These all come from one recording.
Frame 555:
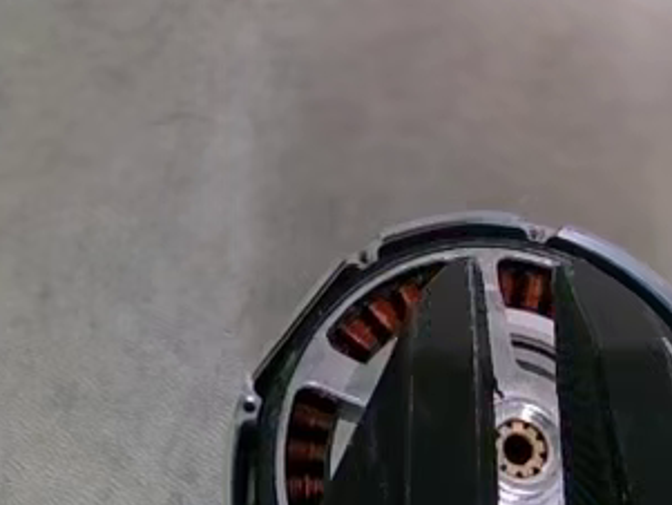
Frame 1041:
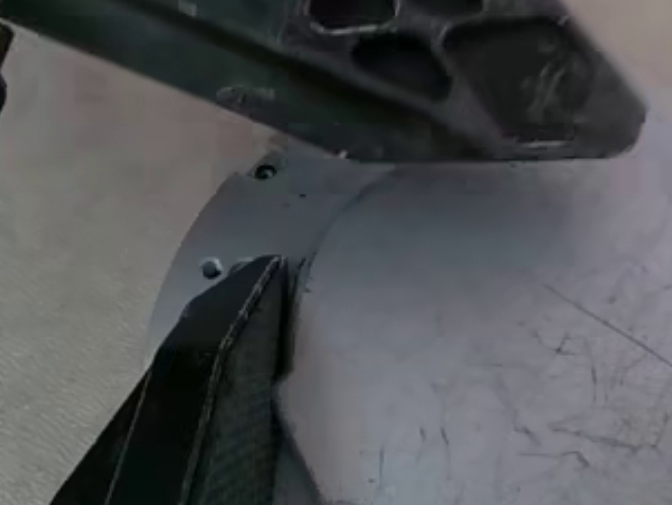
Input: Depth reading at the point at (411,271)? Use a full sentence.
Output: The camera sees the point at (411,271) at a depth of 10.2 cm.
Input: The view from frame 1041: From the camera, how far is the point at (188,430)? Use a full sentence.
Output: From the lens, the point at (188,430) is about 7.6 cm away.
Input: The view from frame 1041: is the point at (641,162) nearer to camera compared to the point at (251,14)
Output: no
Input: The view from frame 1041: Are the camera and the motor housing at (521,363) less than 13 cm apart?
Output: yes
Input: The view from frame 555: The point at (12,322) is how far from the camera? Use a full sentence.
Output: The scene depth at the point at (12,322) is 18.2 cm.
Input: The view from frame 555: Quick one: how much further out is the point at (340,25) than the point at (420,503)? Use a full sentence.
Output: Along the optical axis, the point at (340,25) lies beyond the point at (420,503) by 15.4 cm.
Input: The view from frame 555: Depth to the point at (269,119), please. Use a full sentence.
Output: The depth of the point at (269,119) is 20.7 cm.
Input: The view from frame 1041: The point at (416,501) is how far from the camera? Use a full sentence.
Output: As far as I can tell, the point at (416,501) is 9.2 cm from the camera.
